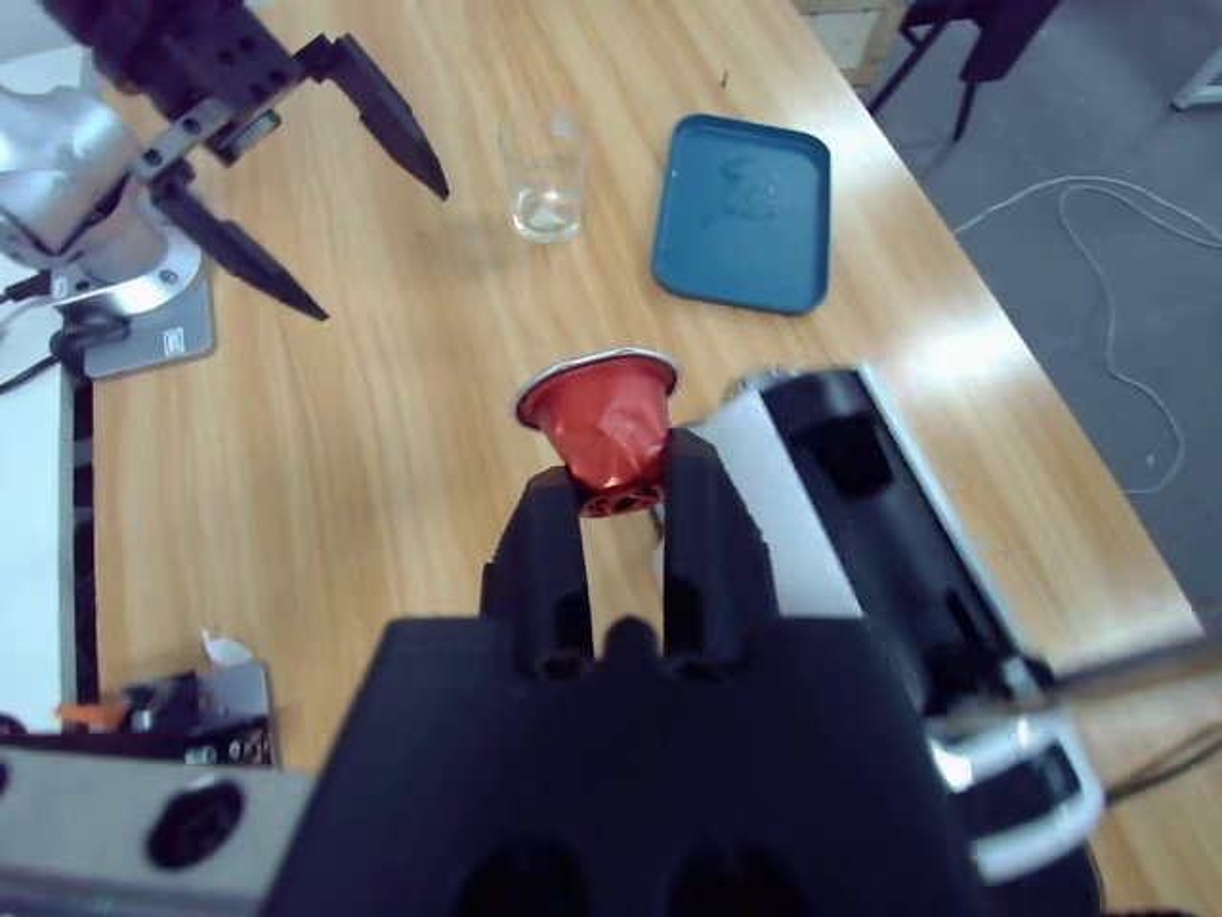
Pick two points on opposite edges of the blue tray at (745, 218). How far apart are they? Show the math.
True span: about 16.9 cm
Opposite edges: (663, 200), (829, 228)
Span in pixels = sqrt((829 - 663)^2 + (228 - 200)^2) = 168 px
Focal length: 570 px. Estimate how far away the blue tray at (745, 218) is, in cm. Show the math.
Distance from the camera = focal length * true span / span in pixels = 570 * 16.9 / 168 = 57.3 cm
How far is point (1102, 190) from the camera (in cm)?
176.7
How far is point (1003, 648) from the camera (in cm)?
20.4
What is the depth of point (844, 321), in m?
0.535
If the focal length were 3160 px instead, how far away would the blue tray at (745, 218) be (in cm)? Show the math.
Distance from the camera = focal length * true span / span in pixels = 3160 * 16.9 / 168 = 317.9 cm
